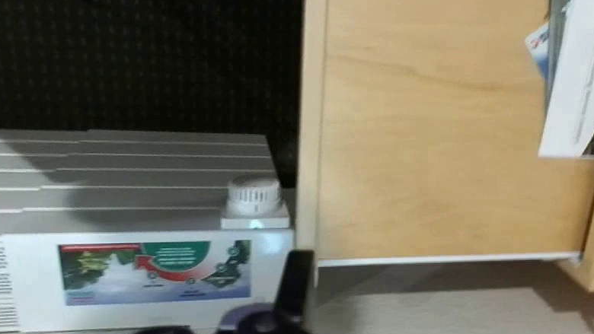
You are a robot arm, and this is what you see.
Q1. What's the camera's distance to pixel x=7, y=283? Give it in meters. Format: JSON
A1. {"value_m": 0.638}

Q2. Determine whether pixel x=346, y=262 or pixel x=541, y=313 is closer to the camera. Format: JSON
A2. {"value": "pixel x=346, y=262"}

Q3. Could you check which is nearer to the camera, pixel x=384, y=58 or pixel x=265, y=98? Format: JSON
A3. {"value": "pixel x=384, y=58"}

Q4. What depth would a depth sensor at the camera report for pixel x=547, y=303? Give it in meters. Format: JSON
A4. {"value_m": 0.725}

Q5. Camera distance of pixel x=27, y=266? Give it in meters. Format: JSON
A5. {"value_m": 0.632}

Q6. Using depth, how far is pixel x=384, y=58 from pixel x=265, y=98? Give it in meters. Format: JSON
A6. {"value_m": 0.734}

